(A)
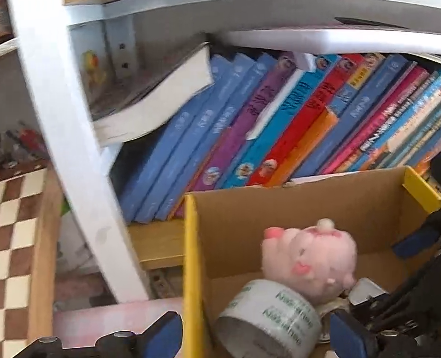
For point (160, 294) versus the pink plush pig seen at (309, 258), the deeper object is point (160, 294).
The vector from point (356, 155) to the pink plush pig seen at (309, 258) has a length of 20.1 cm.
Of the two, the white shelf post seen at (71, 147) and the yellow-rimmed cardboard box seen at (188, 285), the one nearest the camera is the yellow-rimmed cardboard box.
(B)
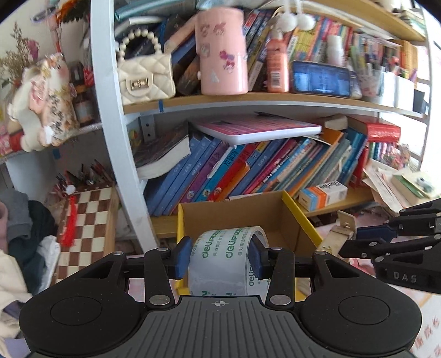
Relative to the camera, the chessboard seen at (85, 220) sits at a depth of 38.4 cm.
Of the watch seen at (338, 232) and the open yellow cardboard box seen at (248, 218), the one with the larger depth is the open yellow cardboard box.
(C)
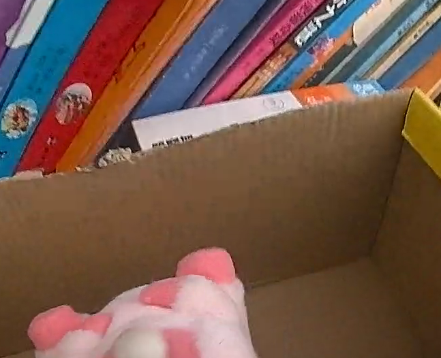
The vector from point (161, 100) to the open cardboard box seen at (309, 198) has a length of 9.1 cm.
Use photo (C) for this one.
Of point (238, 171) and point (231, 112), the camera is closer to point (238, 171).
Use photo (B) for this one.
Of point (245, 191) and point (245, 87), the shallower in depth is point (245, 87).
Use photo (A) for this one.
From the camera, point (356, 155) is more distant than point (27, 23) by 17.5 cm.
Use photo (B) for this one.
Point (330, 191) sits 51.1 cm from the camera.
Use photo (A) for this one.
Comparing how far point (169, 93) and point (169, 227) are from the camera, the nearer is point (169, 93).
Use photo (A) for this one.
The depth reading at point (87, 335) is 33.7 cm.
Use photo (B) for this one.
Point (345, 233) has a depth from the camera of 17.1 cm.
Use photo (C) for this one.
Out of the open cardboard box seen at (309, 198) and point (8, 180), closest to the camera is point (8, 180).
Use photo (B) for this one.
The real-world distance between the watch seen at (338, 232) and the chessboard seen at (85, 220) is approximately 46.7 cm.
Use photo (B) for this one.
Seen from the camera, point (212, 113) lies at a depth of 59.6 cm.
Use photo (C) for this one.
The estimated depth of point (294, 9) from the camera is 25.2 cm.
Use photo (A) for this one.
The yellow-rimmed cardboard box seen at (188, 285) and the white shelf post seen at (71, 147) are 16.0 cm apart.
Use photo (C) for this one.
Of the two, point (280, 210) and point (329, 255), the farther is point (329, 255).
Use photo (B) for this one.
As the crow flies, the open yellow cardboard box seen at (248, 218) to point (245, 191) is 8.1 cm.
